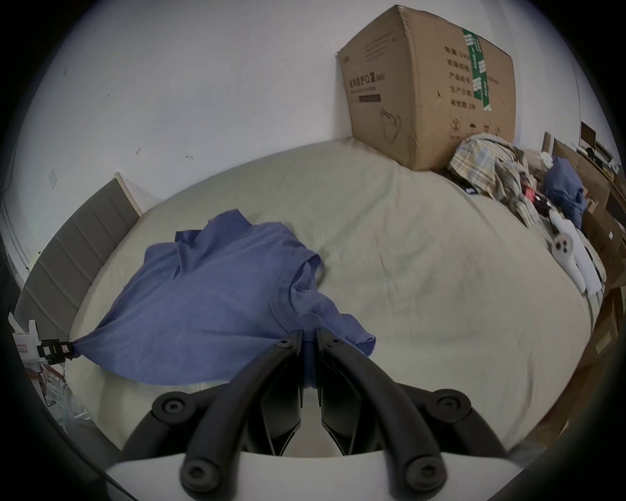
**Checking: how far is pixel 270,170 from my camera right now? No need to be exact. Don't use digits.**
Sixty-seven centimetres

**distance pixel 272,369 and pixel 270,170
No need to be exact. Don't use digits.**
Seventy-two centimetres

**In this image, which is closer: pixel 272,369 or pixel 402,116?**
Pixel 272,369

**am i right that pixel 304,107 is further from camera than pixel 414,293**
Yes

